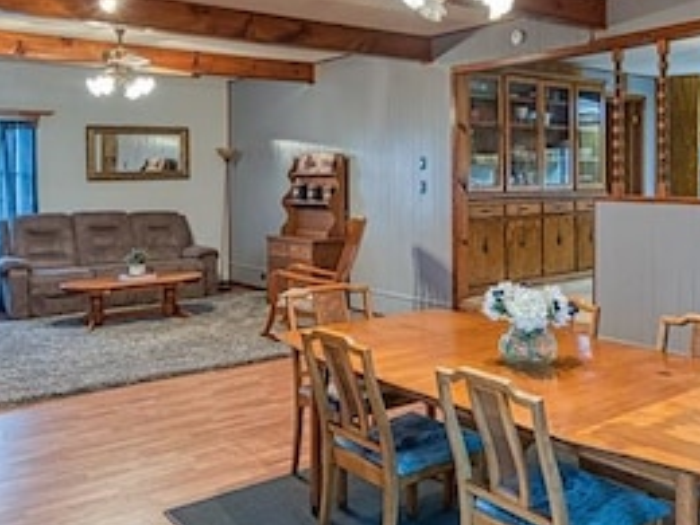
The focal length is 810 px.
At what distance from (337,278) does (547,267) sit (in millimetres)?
2288

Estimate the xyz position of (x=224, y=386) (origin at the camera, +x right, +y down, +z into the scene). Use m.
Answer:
(-0.77, 0.77, 5.52)

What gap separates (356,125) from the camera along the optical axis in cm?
788

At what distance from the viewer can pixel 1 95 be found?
8566mm

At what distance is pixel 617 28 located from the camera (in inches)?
198

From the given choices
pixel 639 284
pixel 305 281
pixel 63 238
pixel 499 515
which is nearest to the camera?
pixel 499 515

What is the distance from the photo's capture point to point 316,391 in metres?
3.05

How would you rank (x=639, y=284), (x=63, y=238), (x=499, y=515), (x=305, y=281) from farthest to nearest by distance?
1. (x=63, y=238)
2. (x=305, y=281)
3. (x=639, y=284)
4. (x=499, y=515)

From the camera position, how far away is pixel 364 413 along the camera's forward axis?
284 centimetres

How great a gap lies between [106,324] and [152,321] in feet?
1.22

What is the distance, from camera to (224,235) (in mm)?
10162

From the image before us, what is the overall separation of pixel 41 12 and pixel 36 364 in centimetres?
247

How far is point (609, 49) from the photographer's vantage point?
201 inches

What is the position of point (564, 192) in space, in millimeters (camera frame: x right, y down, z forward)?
(2228, -725, 8157)

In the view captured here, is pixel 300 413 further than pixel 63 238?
No

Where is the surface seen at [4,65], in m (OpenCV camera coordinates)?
(-3.38, -1.99, 8.53)

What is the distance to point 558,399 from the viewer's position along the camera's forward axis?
245 centimetres

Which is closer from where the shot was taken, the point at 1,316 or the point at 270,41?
the point at 270,41

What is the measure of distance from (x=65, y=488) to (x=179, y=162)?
6.24 m

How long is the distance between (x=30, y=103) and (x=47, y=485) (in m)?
5.75

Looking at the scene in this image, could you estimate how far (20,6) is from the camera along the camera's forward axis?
198 inches

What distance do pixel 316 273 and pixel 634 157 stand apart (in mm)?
4015

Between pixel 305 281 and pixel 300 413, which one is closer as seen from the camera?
pixel 300 413
